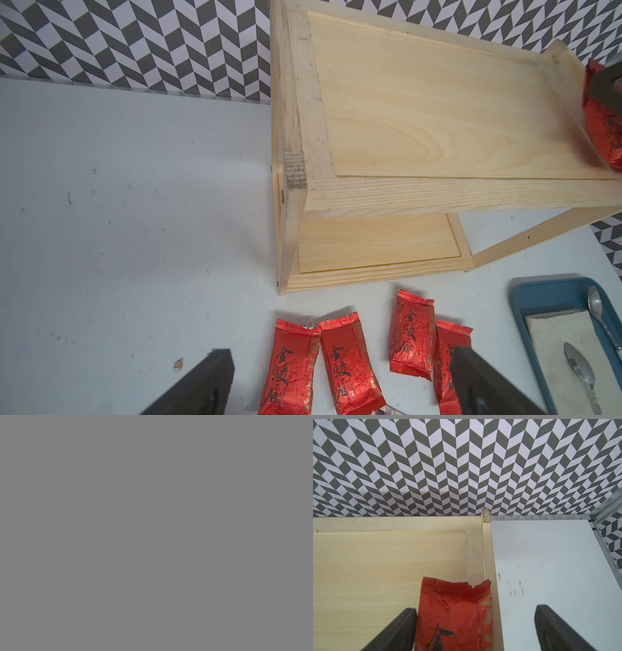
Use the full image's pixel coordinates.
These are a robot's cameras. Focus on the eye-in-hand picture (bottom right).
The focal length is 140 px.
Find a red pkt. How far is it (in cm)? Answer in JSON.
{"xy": [451, 616], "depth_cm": 8.3}
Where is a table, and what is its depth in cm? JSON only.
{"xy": [561, 562], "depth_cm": 38.5}
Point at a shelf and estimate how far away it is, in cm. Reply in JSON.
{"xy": [342, 562], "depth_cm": 14.1}
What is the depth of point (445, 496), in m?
0.382
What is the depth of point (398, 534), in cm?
15.6
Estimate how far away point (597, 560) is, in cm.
39.6
